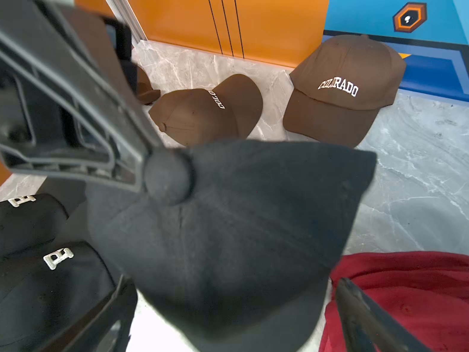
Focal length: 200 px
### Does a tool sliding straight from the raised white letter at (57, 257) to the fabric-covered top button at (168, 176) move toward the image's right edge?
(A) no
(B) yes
(B) yes

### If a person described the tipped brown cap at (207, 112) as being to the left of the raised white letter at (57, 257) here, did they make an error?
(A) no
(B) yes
(B) yes

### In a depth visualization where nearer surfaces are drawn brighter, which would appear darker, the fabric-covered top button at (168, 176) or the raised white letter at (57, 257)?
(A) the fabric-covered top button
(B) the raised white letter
(B) the raised white letter

